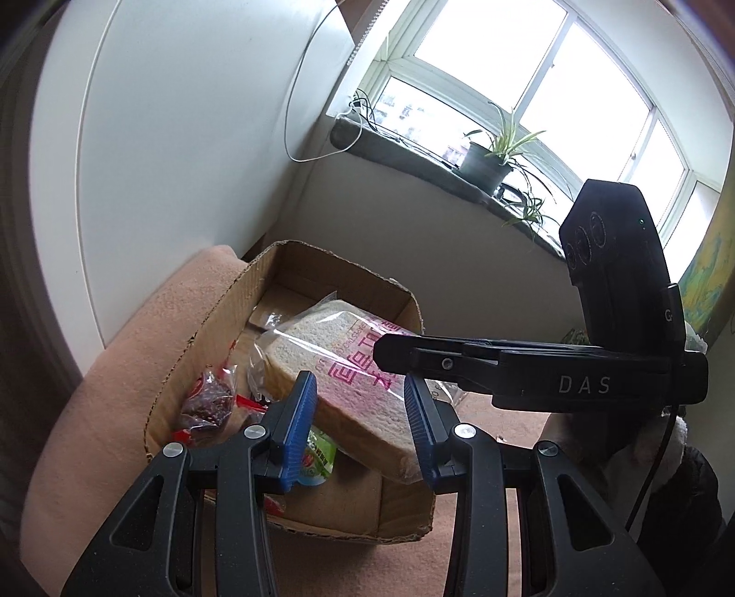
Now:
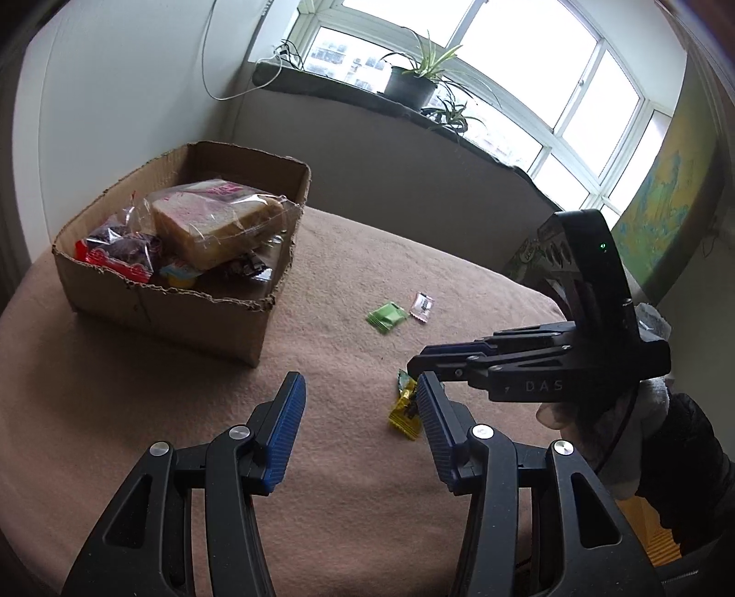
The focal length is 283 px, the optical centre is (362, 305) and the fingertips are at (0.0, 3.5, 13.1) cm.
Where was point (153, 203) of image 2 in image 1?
[267, 352]
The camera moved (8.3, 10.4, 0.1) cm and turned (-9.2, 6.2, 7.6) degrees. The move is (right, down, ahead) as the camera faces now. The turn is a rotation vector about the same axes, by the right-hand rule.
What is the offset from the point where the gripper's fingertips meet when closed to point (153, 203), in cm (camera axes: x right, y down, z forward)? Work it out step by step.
Match in image 1: (267, 352)
Lens distortion: too large to triangulate
Depth: about 18.2 cm
Right of the camera: about -17.9 cm
Down from the camera: about -8.7 cm
Offset = (right, down, depth) - fingertips = (-17.9, -8.7, 18.2) - (0.0, 3.5, 13.1) = (-17.9, -12.2, 5.1) cm
Between the fingers? no
